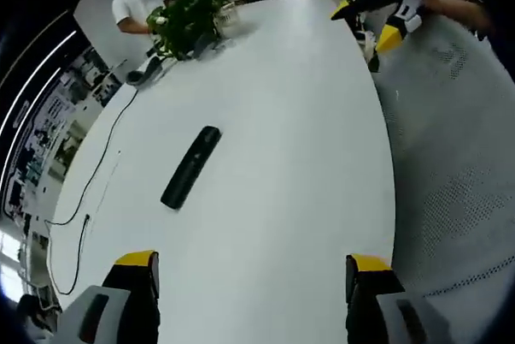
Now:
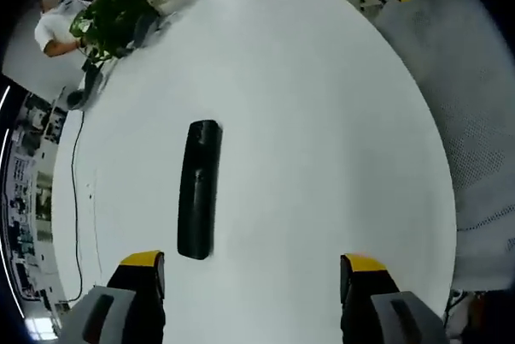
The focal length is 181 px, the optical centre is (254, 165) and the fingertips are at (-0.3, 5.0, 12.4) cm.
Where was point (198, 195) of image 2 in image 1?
[189, 172]
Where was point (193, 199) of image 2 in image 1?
[183, 174]
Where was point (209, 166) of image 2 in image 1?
[203, 156]
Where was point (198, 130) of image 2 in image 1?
[207, 132]
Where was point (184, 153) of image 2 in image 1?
[192, 144]
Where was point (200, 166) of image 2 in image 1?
[200, 152]
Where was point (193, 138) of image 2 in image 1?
[202, 136]
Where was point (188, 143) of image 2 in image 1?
[198, 138]
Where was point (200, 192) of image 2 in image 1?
[190, 171]
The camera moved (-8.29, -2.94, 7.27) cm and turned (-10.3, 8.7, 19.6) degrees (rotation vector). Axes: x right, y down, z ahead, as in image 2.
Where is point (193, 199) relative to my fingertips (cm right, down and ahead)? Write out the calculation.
Match in image 1: (183, 174)
Lens distortion: small
With the camera's turn undone = (183, 174) rotated by (10.3, -8.7, -19.6) degrees = (152, 171)
Disparity in x = 152 - 193 = -41 px
Pixels from centre = 152 - 254 = -102 px
Depth = (focal length · move right - pixels from centre · move ahead) / disparity = (181 · (-8.29) - (-102) · 7.27) / (-41) = (-1500.49 - (-741.54)) / (-41) = -758.95 / (-41) = 18.5 cm
Right of the camera ≈ -6.5 cm
Down from the camera ≈ 3.6 cm
Offset = (right, down, depth) - fingertips = (-6.5, 3.6, 18.5) - (-0.3, 5.0, 12.4) = (-6.2, -1.4, 6.1) cm
Between the fingers? no
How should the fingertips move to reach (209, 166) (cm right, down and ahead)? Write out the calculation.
Match in image 1: (203, 156)
Lens distortion: small
With the camera's turn undone = (203, 156) rotated by (10.3, -8.7, -19.6) degrees = (165, 146)
Disparity in x = 165 - 209 = -44 px
Pixels from centre = 165 - 254 = -89 px
Depth = (focal length · move right - pixels from centre · move ahead) / disparity = (181 · (-8.29) - (-89) · 7.27) / (-44) = (-1500.49 - (-647.03)) / (-44) = -853.46 / (-44) = 19.4 cm
Right of the camera = (x - centre x) · depth / focal length = (209 - 254) · 19.4 / 181 = -4.8 cm
Down from the camera = (y - centre y) · depth / focal length = (166 - 165) · 19.4 / 181 = 0.1 cm
Offset = (right, down, depth) - fingertips = (-4.8, 0.1, 19.4) - (-0.3, 5.0, 12.4) = (-4.5, -4.9, 7.0) cm
Between the fingers? no
